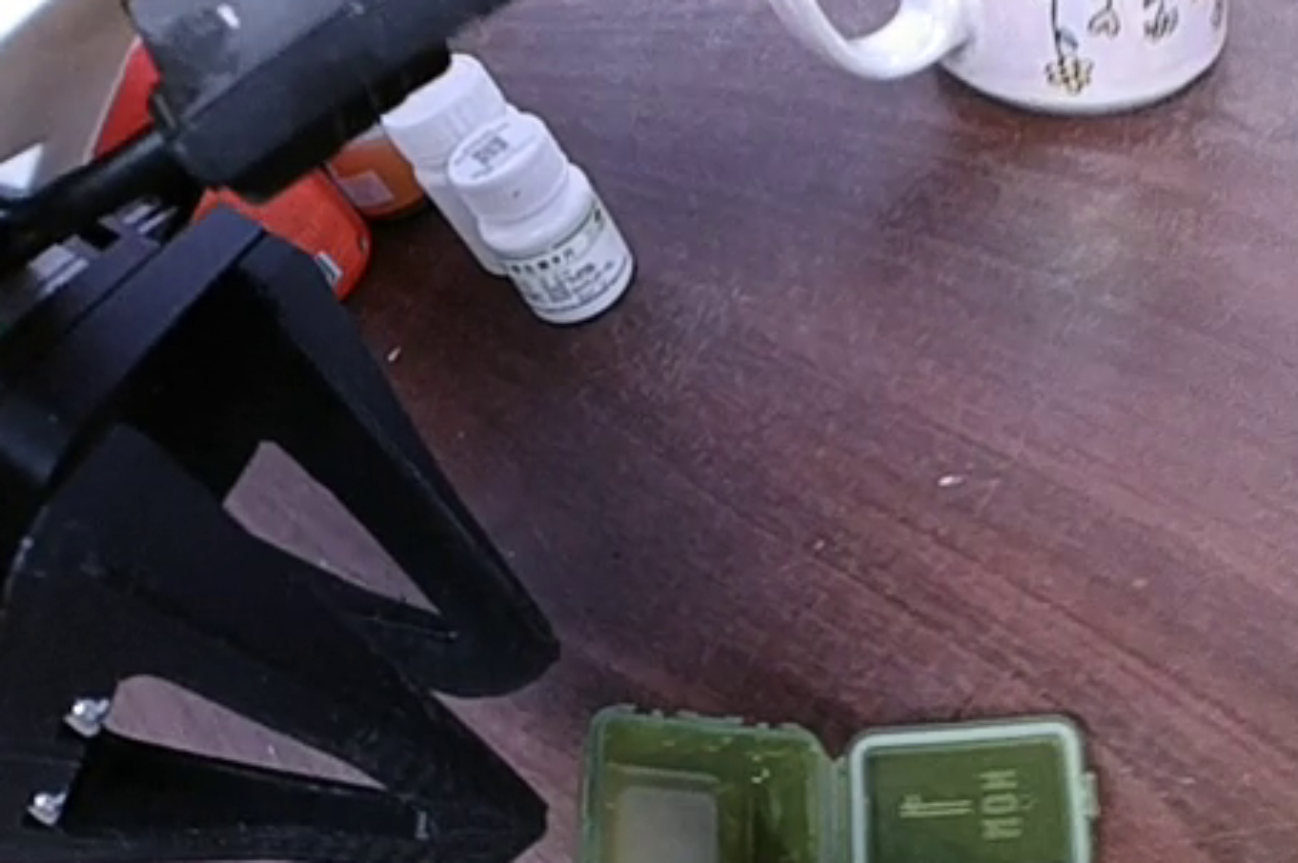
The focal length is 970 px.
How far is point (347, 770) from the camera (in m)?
0.21
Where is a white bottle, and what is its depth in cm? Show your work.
Position in the image: (544, 218)
Edge pixels: (494, 251), (590, 189)
Span in the image = sqrt((590 - 494)^2 + (251 - 189)^2) = 114 px
Real span ≈ 2.7 cm
Distance from the camera = focal length * real span / span in the image = 970 * 2.7 / 114 = 23.0 cm
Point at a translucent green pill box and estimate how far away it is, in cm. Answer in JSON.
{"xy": [707, 810], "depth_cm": 15.4}
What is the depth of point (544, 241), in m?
0.22
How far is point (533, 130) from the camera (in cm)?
20.7
